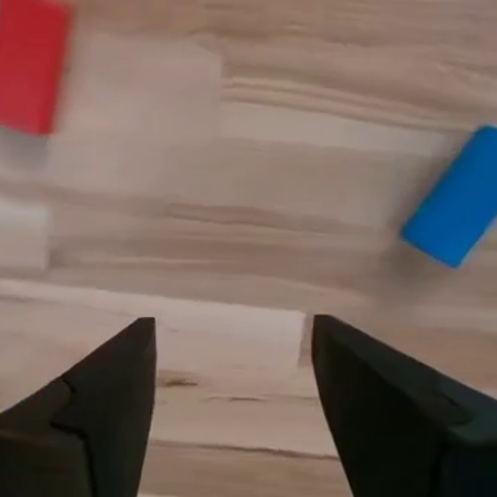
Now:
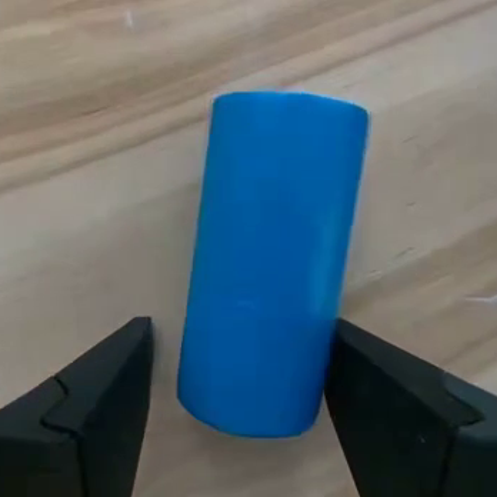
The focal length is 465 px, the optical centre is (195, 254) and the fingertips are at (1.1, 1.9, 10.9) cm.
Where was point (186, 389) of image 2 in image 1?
[409, 227]
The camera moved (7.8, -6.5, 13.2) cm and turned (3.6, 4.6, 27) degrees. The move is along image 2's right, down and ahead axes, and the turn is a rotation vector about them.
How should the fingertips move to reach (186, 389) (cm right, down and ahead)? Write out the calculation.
In image 1: (409, 227)
Lens distortion: small
Corrected for the turn = (409, 227) rotated by (-3.6, -4.6, -27) degrees = (338, 173)
Parallax in y = 173 - 389 = -216 px
Pixels from centre = 173 - 254 = -81 px
Depth = (focal length × move down - pixels from centre × move ahead) / parallax = (465 × (-6.5) - (-81) × 13.2) / (-216) = (-3022.5 - (-1069.2)) / (-216) = -1953.3 / (-216) = 9.0 cm
Right of the camera = (x - centre x) × depth / focal length = (186 - 195) × 9.0 / 465 = -0.2 cm
Down from the camera = (y - centre y) × depth / focal length = (389 - 254) × 9.0 / 465 = 2.6 cm
Offset = (right, down, depth) - fingertips = (-0.2, 2.6, 9.0) - (1.1, 1.9, 10.9) = (-1.3, 0.7, -1.9) cm
Between the fingers? yes
